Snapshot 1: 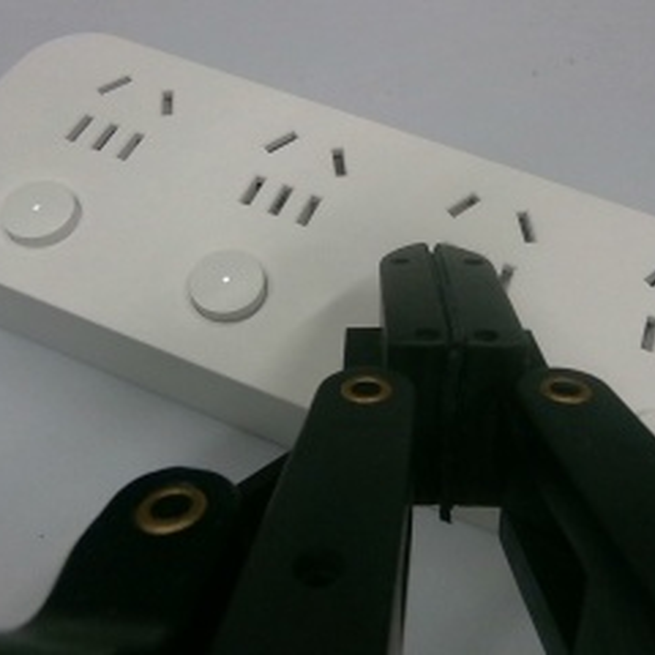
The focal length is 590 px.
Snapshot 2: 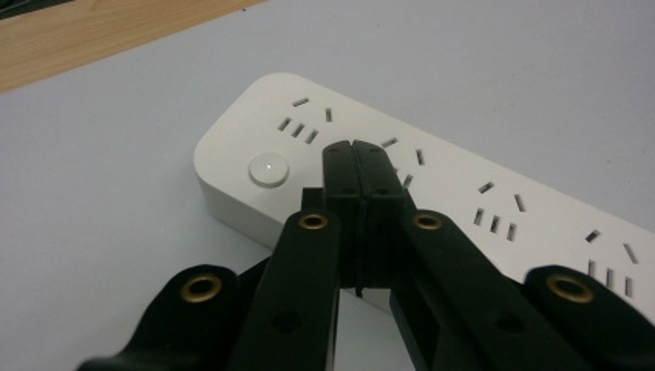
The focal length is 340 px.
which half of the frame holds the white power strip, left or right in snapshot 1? left
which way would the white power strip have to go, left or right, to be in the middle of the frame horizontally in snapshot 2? left
